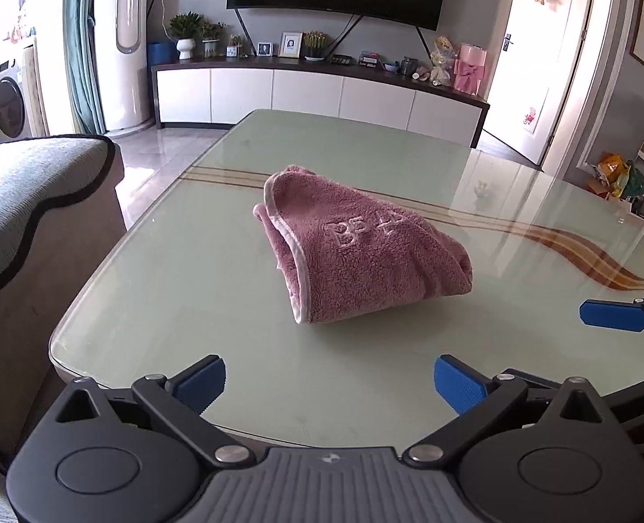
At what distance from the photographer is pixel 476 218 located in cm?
44.9

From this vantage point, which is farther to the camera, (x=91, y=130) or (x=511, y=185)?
(x=91, y=130)

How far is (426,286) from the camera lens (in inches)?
10.80

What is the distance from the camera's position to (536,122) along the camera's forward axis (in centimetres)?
206.3

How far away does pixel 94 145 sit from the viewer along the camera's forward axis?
0.674 metres

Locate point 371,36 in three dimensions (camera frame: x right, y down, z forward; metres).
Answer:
(0.283, -1.329, 1.605)

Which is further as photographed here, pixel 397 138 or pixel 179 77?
pixel 179 77

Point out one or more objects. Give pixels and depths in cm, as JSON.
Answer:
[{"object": "table", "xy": [172, 283], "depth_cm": 30.1}]

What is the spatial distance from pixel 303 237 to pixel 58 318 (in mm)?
763

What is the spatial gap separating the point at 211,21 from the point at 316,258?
2158 millimetres

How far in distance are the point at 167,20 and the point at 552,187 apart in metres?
2.262

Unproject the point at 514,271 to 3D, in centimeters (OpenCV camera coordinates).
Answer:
(24.0, 1.0, 36.5)

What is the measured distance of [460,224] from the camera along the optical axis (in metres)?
0.427

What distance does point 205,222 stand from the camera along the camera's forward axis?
0.376 metres

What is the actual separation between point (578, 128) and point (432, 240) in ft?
7.841

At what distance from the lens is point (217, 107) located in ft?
5.643

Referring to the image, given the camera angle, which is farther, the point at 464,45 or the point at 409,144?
the point at 464,45

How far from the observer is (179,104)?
1.719m
